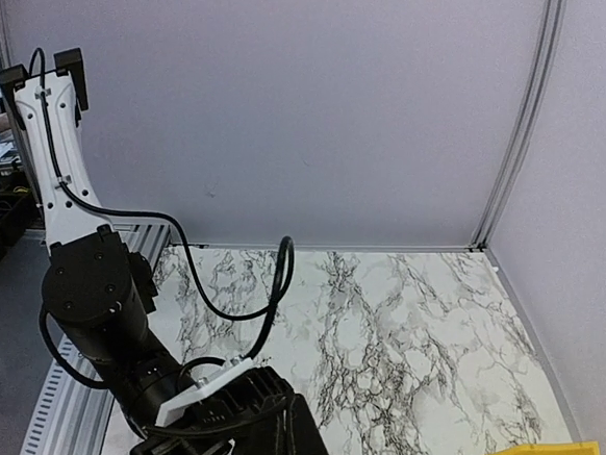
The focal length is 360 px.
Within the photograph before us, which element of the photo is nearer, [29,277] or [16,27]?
[16,27]

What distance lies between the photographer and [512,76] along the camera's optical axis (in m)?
0.58

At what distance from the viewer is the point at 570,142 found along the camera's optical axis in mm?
511

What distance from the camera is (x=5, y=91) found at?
246mm

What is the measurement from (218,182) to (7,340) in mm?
509

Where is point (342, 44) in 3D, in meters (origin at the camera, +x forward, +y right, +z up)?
(0.544, 0.068, 0.304)

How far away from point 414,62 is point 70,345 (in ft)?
2.49

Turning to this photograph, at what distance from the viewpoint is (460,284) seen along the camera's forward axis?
2.190ft

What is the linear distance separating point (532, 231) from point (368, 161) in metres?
0.37

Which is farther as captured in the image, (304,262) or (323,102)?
(304,262)

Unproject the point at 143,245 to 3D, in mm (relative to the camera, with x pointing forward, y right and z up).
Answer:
(697, -332, -37)

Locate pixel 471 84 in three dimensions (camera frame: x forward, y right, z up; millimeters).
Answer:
(591, 319, 266)

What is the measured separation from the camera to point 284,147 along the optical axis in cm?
65.4

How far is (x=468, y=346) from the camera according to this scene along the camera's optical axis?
1.809 ft

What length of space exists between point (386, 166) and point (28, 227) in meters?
0.84

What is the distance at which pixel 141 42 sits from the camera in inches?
20.13

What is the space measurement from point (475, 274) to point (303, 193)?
15.69 inches

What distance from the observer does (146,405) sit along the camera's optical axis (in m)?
0.20

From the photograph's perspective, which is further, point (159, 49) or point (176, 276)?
point (176, 276)

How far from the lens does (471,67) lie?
570 millimetres

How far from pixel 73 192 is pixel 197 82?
0.38 m
